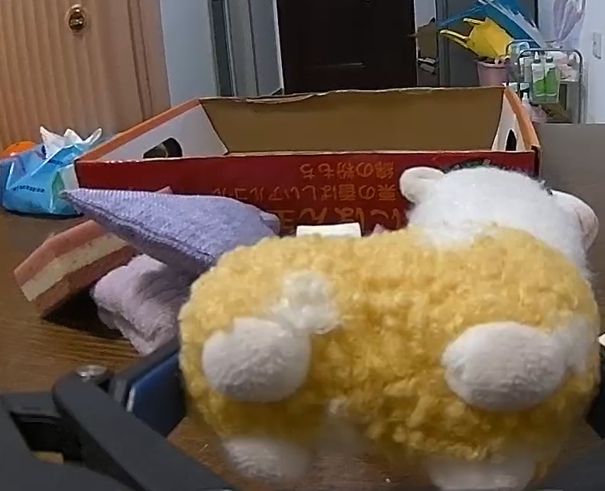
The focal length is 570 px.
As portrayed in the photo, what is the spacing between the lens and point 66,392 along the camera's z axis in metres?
0.086

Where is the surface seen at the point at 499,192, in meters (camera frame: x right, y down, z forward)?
(0.051, -0.014, 0.141)

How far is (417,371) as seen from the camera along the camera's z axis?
0.320 feet

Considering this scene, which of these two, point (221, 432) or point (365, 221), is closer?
point (221, 432)

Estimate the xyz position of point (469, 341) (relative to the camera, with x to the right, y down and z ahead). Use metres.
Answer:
(0.028, 0.017, 0.093)

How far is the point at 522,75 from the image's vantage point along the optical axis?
195.7 centimetres

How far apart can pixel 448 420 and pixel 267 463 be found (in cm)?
3.6

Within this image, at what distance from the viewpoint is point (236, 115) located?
590 mm

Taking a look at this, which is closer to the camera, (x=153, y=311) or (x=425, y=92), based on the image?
(x=153, y=311)

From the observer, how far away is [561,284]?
0.325 ft

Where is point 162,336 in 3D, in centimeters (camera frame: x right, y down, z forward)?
(-6.5, 4.2, 25.3)

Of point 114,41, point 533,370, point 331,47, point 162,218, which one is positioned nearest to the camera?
point 533,370

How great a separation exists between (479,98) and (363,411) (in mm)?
476

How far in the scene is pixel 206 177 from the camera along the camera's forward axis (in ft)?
1.225

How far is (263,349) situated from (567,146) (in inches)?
21.45

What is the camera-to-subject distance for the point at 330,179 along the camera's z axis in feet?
1.154

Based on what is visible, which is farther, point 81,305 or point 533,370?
point 81,305

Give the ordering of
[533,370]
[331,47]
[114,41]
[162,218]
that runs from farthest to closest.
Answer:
[331,47], [114,41], [162,218], [533,370]

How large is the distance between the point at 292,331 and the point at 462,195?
0.066 m

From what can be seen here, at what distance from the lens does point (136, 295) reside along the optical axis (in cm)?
26.5

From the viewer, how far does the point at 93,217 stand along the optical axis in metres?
0.234

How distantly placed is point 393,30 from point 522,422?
4896 mm

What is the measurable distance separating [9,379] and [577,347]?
0.290 metres
